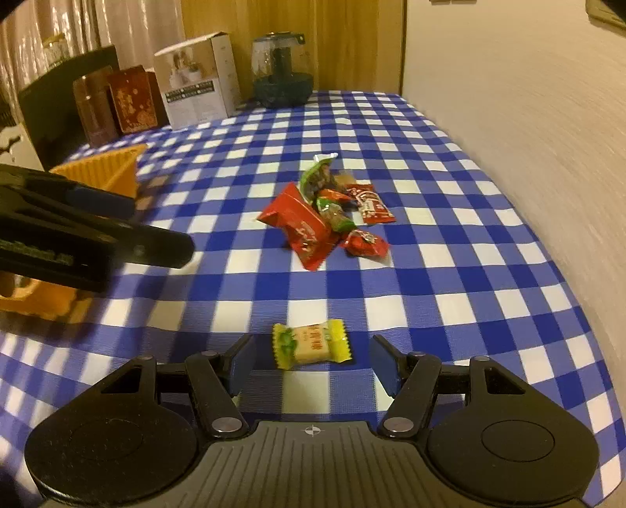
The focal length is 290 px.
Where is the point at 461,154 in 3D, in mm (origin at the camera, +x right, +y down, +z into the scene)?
(217, -169, 361)

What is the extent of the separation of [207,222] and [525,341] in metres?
0.304

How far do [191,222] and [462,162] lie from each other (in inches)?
13.78

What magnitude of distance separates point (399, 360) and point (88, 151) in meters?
0.785

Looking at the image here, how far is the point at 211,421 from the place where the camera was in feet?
0.188

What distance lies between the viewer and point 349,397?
15.9cm

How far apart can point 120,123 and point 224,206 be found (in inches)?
19.74

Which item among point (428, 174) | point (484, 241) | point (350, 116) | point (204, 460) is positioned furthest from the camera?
point (350, 116)

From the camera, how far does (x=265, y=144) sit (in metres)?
0.406

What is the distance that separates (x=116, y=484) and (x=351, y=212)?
0.273 metres

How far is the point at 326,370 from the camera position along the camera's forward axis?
173 mm

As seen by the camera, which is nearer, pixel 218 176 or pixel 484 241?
pixel 484 241

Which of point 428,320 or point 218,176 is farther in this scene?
point 218,176

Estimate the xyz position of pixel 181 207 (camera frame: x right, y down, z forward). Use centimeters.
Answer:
(-14.9, -7.3, 30.7)

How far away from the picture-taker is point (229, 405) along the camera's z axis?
0.064 m

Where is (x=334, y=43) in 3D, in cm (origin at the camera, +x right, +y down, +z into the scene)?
(5.1, -51.3, 51.3)

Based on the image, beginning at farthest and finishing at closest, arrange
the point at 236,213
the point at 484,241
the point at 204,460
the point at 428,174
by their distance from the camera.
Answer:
the point at 428,174, the point at 236,213, the point at 484,241, the point at 204,460

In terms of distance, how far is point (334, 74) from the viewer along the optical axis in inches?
22.54

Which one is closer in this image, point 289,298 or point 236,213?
point 289,298

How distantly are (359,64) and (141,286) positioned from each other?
2.118ft

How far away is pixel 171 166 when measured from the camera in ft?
1.277

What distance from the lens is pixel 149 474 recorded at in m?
0.037

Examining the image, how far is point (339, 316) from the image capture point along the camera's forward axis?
0.200 metres
